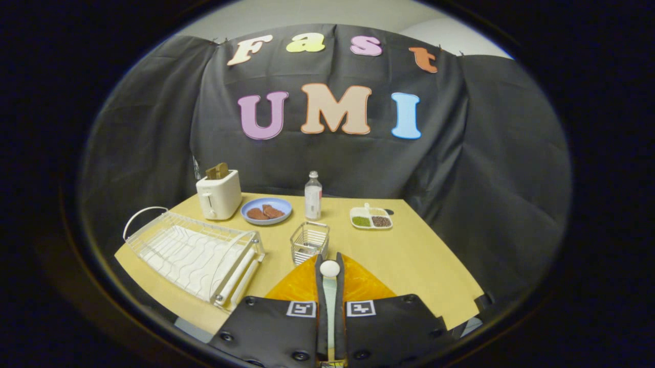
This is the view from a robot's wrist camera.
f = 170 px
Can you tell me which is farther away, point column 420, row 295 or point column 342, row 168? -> point column 342, row 168
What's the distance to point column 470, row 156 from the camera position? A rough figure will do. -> 29 inches
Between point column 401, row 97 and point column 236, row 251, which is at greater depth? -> point column 401, row 97
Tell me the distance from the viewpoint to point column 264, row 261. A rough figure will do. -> 16 inches
